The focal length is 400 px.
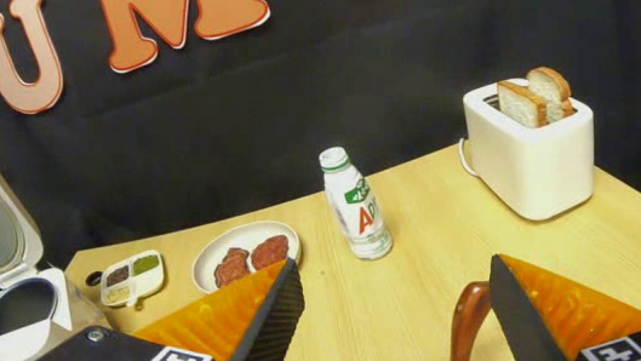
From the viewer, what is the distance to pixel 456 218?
1.889ft

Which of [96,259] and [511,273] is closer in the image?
[511,273]

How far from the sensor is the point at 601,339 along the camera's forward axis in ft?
0.253

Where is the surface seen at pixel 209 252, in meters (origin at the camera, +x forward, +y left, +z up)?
(0.699, 0.208, -0.159)

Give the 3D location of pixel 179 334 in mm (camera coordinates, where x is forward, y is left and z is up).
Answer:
(102, 43, -54)

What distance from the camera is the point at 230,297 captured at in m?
0.128

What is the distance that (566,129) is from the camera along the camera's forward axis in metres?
0.395

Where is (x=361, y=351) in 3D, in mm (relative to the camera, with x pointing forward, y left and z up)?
(422, -38, -236)

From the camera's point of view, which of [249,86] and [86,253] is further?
[86,253]

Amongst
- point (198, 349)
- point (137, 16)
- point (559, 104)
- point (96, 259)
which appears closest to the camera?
point (198, 349)

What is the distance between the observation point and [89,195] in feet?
2.956

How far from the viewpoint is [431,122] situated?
84.4 centimetres

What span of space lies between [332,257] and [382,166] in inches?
14.15

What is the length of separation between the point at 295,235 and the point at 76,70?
0.620 m

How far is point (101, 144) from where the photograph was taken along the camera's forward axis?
2.692 ft

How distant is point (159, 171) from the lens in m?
0.861

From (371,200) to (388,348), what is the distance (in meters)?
0.231

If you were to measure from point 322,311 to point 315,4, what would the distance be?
618mm

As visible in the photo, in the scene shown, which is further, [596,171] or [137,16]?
[137,16]

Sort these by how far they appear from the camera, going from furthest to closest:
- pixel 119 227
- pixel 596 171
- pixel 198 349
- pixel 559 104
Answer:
1. pixel 119 227
2. pixel 596 171
3. pixel 559 104
4. pixel 198 349

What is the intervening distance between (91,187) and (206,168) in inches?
13.58

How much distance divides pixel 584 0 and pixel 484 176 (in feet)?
2.014

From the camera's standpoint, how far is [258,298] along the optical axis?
12.9cm
